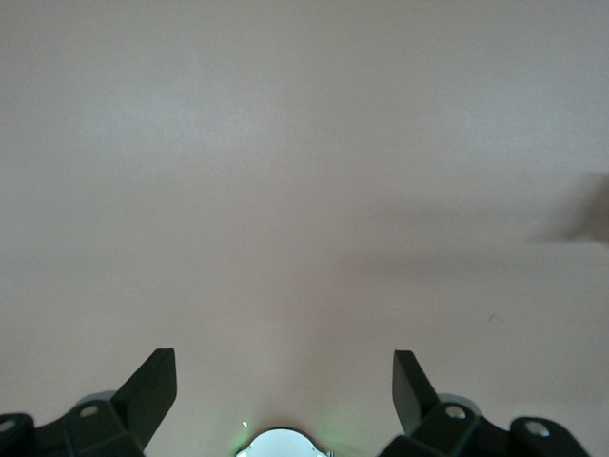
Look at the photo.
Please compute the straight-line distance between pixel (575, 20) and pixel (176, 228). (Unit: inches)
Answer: approximately 28.8 inches
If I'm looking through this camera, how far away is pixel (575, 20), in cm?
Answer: approximately 57.5 centimeters
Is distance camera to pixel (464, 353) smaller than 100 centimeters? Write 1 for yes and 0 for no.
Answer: 1
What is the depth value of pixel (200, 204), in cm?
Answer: approximately 64.1 centimeters
